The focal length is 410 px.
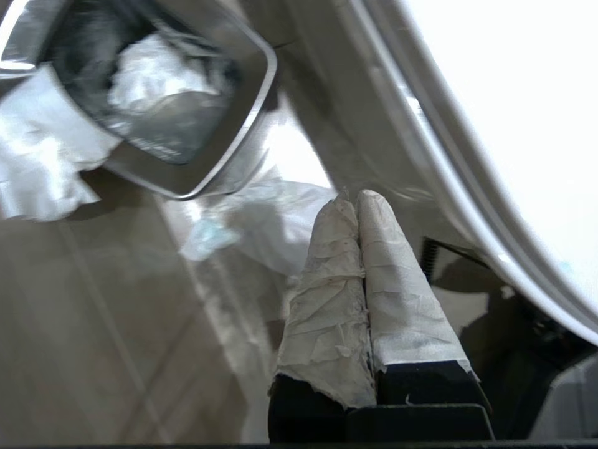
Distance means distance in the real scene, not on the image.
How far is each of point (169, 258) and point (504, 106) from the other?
557mm

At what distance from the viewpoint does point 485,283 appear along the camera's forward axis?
27.74 inches

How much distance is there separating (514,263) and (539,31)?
14.7 centimetres

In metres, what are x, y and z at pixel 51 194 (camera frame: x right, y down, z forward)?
(-0.240, -0.029, 0.401)

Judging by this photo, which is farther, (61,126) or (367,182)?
(367,182)

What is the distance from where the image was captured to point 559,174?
24.1 cm

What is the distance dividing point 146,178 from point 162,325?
0.758 feet

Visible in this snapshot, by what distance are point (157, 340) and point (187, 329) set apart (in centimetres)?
9.7

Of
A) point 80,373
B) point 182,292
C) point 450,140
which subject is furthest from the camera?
point 182,292

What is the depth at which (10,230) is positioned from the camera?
1.174ft

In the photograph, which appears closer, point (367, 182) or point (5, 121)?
point (5, 121)

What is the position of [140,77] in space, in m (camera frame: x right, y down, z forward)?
(-0.197, -0.184, 0.513)

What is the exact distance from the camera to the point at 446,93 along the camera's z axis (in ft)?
0.764

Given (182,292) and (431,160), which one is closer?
(431,160)

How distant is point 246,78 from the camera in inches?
15.71

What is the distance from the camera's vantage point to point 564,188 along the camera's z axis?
9.54 inches

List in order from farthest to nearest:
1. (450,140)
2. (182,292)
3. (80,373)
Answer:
(182,292)
(80,373)
(450,140)

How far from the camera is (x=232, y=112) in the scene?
0.399 m

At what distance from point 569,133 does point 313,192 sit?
50.9cm

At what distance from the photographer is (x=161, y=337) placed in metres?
0.533

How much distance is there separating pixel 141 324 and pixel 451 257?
1.657 feet

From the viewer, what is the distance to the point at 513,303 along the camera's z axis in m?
0.708

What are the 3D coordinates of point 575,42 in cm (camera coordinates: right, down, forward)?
(16.3, -10.7, 22.9)
